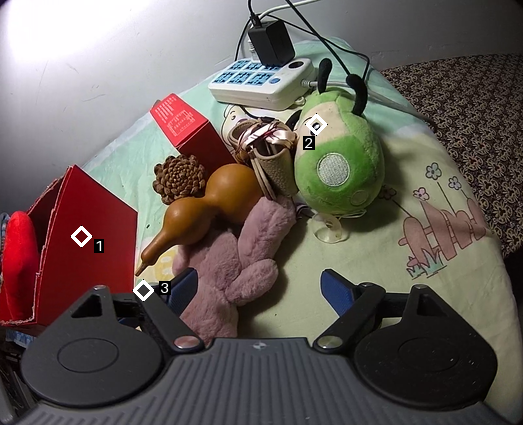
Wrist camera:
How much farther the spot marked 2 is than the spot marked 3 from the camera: 9.0 cm.
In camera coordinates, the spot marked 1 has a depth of 21.3 cm.
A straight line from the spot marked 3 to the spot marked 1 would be 19.7 cm long.
